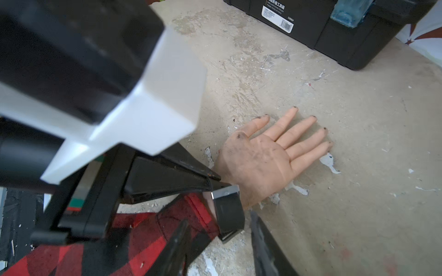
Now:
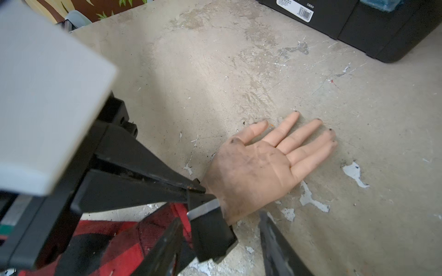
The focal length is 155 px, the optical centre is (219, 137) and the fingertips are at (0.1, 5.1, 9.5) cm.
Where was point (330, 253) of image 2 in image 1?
[309, 229]
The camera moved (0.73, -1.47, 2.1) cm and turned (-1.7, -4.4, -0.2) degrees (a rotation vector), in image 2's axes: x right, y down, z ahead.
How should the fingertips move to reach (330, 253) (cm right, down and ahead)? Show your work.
In image 1: (309, 229)
Lens distortion: small
Without the rotation = (309, 229) rotated by (1.7, 4.4, 0.2) degrees = (324, 228)
Disparity in y = 228 - 253 = -25 px
Pixels from centre = 228 - 137 = 91 px
Depth = (focal length · move down - pixels from centre · move ahead) / disparity = (155 · (-1.47) - 91 · 2.1) / (-25) = (-227.85 - 191.1) / (-25) = -418.95 / (-25) = 16.8 cm
Right of the camera ≈ 12.0 cm
Down from the camera ≈ 11.7 cm
From the fingertips = (right, down, depth) - fingertips = (12.0, 11.7, 16.8) - (0.1, 5.1, 9.5) = (11.9, 6.6, 7.3) cm
Between the fingers? no
